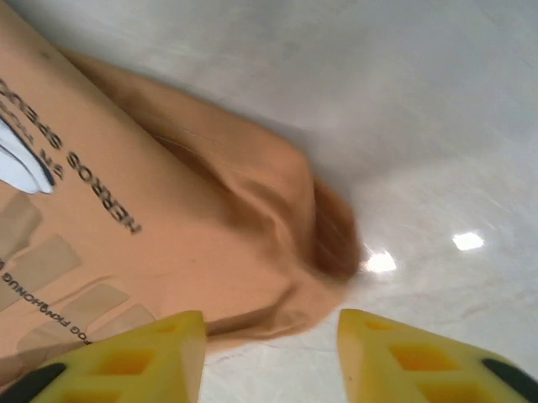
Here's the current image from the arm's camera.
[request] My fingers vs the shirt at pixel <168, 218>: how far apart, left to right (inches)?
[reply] 1.6 inches to the left
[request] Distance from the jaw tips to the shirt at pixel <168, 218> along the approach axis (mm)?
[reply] 45 millimeters
